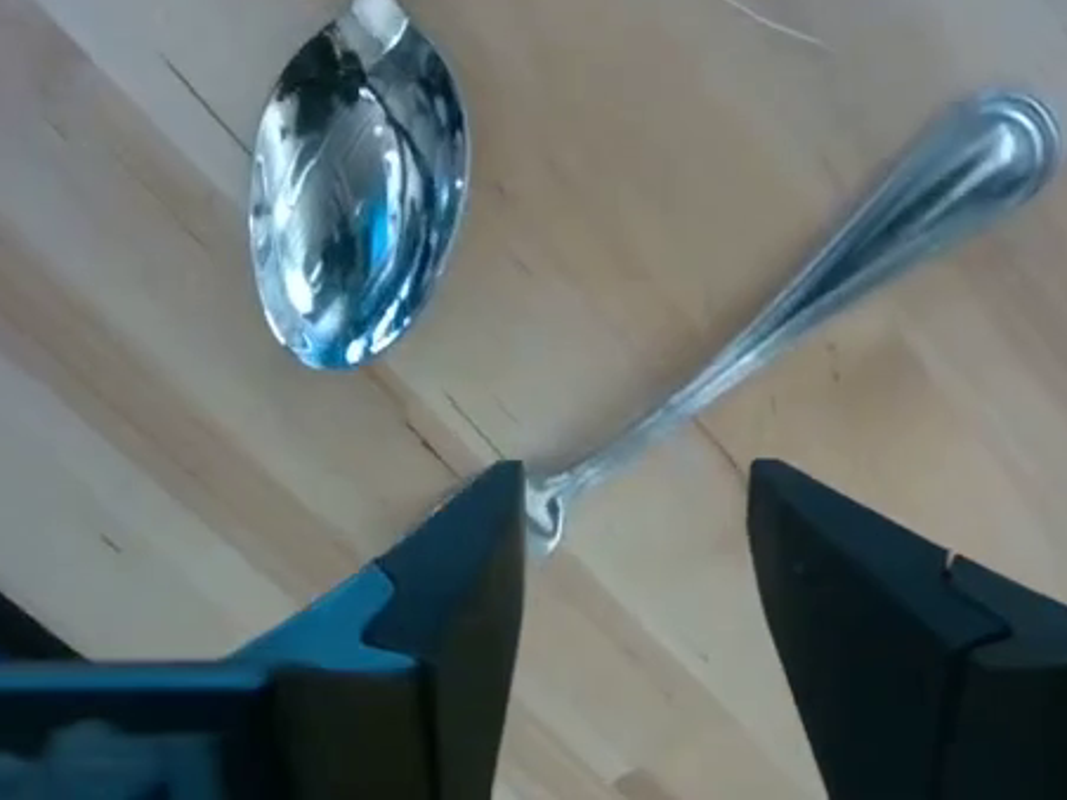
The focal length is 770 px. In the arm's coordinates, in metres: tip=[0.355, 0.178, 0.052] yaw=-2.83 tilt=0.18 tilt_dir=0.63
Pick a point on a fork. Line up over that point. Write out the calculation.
Fork: pixel (775, 329)
Spot straight below the gripper: (682, 341)
Offset right in the image: about 0.019 m
Offset up in the image: about 0.004 m
Image right, in the arm's axes = (cos(yaw), sin(yaw)) = (cos(-2.83), sin(-2.83)) = (-0.952, -0.307)
Image up, in the arm's axes = (-sin(yaw), cos(yaw)) = (0.307, -0.952)
Move = offset right * image right + offset up * image up = 0.019 * (-0.952, -0.307) + 0.004 * (0.307, -0.952) = (-0.017, -0.010) m
New position = tip + move = (0.355, 0.178) + (-0.017, -0.010) = (0.338, 0.168) m
Length of the move = sqrt((-0.017)^2 + (-0.010)^2) = 0.01972 m
Already lined up (within 0.02 m)? 0.01972 < 0.02, so yes
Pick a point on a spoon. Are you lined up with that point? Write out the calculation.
Spoon: pixel (355, 187)
Spot straight below the gripper: (682, 341)
Offset right in the image: about -0.061 m
Offset up in the image: about 0.035 m
Image right, in the arm's axes = (cos(yaw), sin(yaw)) = (cos(-2.83), sin(-2.83)) = (-0.952, -0.307)
Image up, in the arm's axes = (-sin(yaw), cos(yaw)) = (0.307, -0.952)
Move = offset right * image right + offset up * image up = -0.061 * (-0.952, -0.307) + 0.035 * (0.307, -0.952) = (0.069, -0.015) m
New position = tip + move = (0.355, 0.178) + (0.069, -0.015) = (0.424, 0.163) m
Length of the move = sqrt(0.069^2 + (-0.015)^2) = 0.071 m
Lined up (within 0.02 m)? 0.071 >= 0.02, so no
